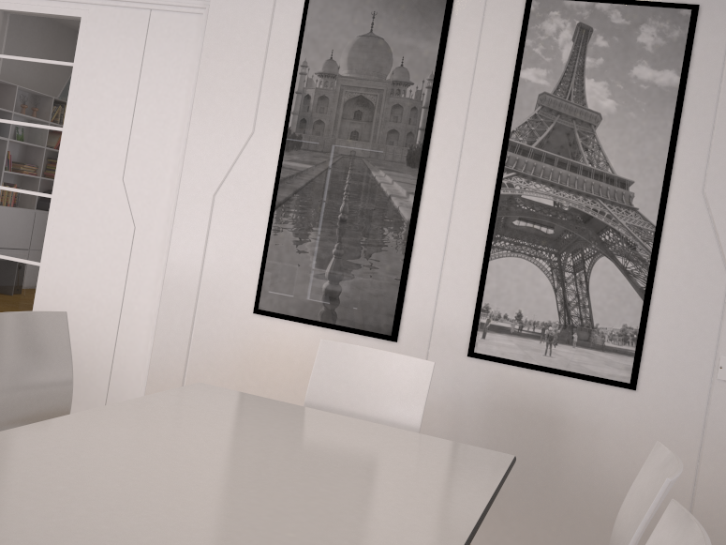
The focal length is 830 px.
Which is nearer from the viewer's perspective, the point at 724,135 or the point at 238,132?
the point at 724,135

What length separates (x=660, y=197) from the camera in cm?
376

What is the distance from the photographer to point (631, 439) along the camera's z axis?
3802 mm

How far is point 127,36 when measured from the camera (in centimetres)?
478

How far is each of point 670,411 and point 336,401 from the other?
1.57m

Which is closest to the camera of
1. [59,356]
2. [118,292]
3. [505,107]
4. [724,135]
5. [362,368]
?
[59,356]

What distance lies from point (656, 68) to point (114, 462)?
2946 mm

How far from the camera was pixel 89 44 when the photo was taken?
486cm

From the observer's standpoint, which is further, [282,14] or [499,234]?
[282,14]

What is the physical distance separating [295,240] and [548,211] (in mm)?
1285

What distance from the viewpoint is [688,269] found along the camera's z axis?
373 cm

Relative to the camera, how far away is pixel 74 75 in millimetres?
4887

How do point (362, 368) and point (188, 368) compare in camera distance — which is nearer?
point (362, 368)

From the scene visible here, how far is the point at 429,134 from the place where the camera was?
161 inches

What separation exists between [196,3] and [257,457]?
316 cm

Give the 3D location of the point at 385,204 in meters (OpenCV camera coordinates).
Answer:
(0.11, -0.34, 4.13)

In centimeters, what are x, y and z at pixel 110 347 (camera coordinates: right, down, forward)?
(-145, 43, 480)

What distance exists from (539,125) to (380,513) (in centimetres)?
243

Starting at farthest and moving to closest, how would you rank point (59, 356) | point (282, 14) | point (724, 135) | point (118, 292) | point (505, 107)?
point (118, 292)
point (282, 14)
point (505, 107)
point (724, 135)
point (59, 356)

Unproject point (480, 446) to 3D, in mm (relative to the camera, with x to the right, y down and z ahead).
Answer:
(561, 828, 4006)

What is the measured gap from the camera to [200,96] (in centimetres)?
446

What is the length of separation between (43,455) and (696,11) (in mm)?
3276

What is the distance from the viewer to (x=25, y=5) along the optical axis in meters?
4.99
